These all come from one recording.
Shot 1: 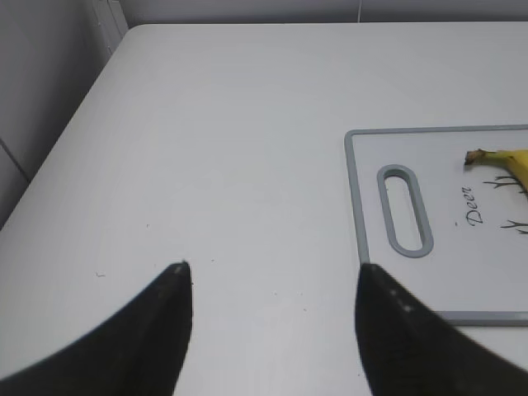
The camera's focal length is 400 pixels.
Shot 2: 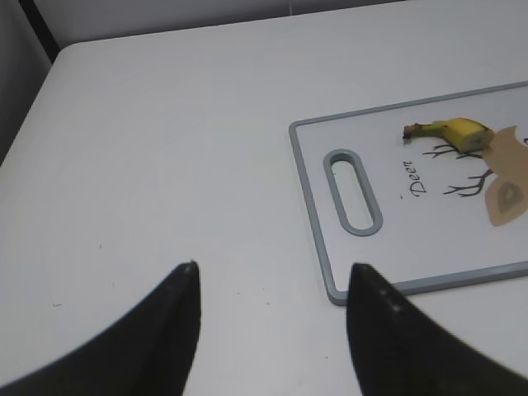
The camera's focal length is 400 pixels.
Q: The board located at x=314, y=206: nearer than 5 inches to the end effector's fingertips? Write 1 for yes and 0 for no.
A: 0
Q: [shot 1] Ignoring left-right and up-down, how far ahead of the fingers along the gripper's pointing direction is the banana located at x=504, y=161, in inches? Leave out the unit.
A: 12
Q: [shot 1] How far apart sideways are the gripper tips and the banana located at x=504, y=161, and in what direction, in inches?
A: 9 right
